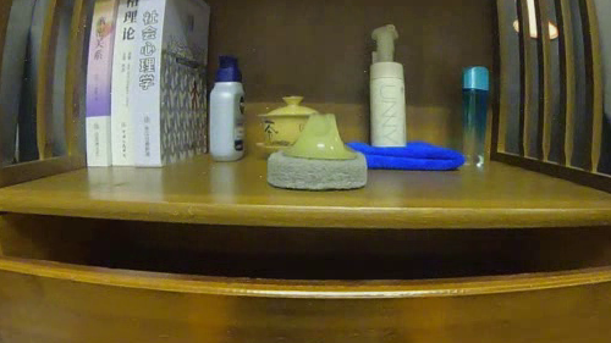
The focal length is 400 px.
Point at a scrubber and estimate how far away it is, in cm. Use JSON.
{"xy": [319, 165], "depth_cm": 28.7}
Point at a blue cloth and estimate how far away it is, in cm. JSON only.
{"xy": [417, 156], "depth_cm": 41.1}
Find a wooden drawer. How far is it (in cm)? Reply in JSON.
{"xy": [69, 311], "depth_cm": 13.4}
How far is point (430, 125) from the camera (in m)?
0.558
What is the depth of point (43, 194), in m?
0.254
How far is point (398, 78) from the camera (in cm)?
46.3
